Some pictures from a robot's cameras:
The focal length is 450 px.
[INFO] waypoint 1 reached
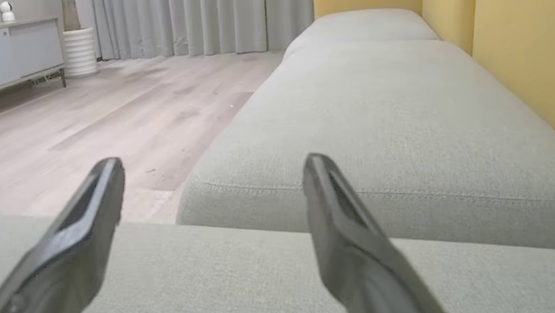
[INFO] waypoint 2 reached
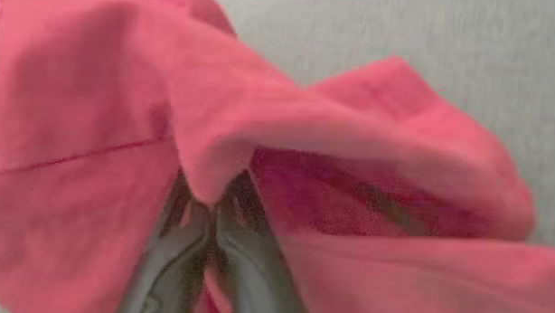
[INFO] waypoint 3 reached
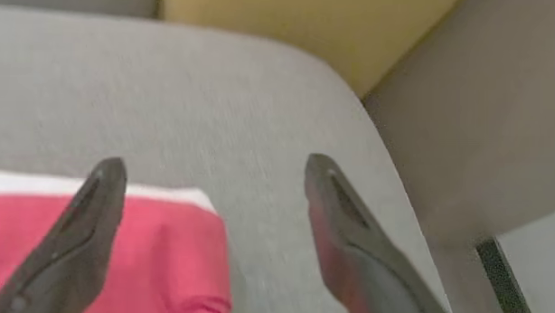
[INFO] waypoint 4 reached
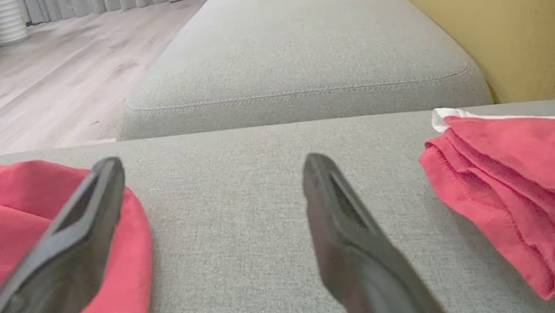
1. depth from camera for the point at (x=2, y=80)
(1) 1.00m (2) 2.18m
2
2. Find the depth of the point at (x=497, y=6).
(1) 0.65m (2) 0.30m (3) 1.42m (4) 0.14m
1
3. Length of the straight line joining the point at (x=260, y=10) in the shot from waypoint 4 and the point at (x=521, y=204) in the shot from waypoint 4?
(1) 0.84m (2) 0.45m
1
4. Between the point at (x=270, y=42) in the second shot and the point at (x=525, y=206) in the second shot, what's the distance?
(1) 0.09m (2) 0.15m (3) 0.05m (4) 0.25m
2
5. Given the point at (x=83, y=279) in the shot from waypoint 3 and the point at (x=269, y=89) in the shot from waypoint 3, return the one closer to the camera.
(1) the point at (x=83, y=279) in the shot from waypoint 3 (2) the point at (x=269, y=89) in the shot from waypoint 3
1
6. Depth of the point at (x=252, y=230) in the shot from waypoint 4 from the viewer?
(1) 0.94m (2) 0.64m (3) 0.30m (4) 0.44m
3
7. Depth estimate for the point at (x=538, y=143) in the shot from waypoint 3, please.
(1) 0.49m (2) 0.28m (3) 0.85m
1
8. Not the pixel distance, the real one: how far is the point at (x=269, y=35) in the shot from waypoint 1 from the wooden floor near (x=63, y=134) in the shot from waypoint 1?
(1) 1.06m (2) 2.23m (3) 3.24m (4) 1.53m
2
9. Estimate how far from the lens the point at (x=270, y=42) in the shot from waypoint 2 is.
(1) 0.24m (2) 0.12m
1
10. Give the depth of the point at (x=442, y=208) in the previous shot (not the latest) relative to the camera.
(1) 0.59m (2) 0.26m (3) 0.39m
1
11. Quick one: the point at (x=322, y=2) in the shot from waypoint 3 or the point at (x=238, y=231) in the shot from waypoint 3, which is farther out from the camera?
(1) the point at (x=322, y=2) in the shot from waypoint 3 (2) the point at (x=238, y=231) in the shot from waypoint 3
1
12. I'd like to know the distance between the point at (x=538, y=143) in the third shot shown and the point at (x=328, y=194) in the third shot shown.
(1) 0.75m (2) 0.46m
2
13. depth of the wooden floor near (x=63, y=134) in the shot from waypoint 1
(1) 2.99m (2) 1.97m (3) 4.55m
2
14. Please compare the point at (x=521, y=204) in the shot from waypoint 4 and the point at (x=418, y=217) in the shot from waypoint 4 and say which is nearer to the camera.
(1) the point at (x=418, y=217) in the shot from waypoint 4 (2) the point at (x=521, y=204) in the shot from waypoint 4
2
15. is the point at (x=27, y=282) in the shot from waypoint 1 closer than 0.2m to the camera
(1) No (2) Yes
2
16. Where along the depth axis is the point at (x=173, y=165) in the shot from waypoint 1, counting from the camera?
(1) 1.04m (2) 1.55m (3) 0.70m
2
